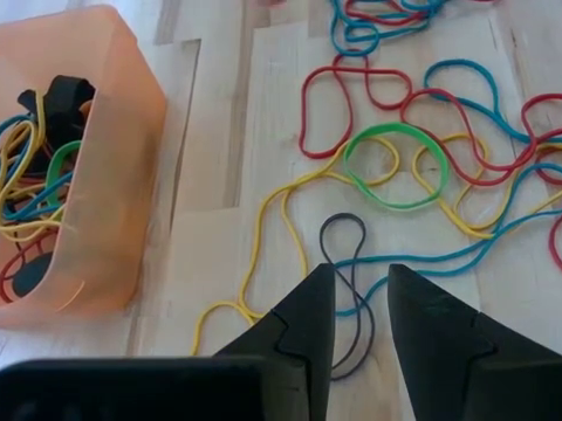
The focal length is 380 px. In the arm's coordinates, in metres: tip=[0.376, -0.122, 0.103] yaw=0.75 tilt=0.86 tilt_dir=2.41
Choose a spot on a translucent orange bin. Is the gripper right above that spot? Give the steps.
Translucent orange bin: at (79, 42)
Going straight down, the gripper lands at: (368, 340)
Offset right in the image ≈ -0.178 m
Offset up in the image ≈ 0.183 m
Image right, in the arm's axes = (cos(yaw), sin(yaw)) = (cos(0.75), sin(0.75)) = (0.732, 0.682)
Image up, in the arm's axes = (-sin(yaw), cos(yaw)) = (-0.682, 0.732)
Move = offset right × image right + offset up × image up = -0.178 × (0.732, 0.682) + 0.183 × (-0.682, 0.732) = (-0.255, 0.013) m
New position = tip + move = (0.376, -0.122) + (-0.255, 0.013) = (0.121, -0.109) m
Distance to move = √((-0.255)² + 0.013²) = 0.255 m
Lined up (within 0.02 m)? 0.255 ≥ 0.02, so no
